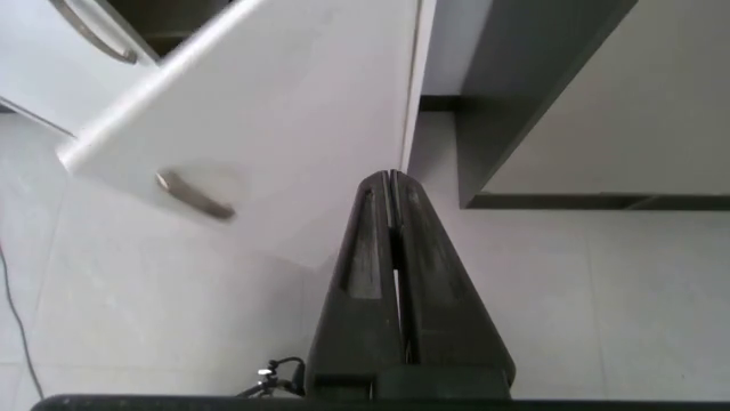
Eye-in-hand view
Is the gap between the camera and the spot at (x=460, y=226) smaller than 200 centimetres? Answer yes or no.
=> yes
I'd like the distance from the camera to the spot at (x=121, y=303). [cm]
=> about 103.2 centimetres
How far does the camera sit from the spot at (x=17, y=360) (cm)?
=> about 102.2 centimetres
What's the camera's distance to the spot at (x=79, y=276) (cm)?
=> about 105.5 centimetres
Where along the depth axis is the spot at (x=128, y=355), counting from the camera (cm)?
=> about 100.3 centimetres
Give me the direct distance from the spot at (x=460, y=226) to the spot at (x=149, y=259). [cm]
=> about 88.9 centimetres
